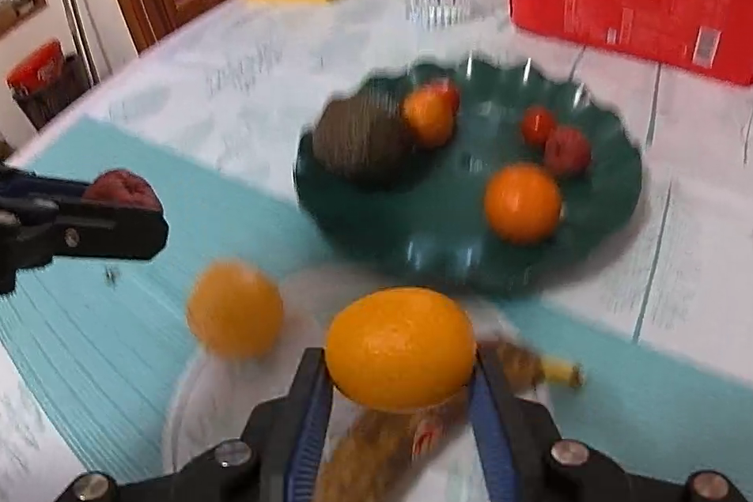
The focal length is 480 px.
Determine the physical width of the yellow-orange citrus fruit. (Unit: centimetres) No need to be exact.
4 cm
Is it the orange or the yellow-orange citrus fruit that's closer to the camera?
the yellow-orange citrus fruit
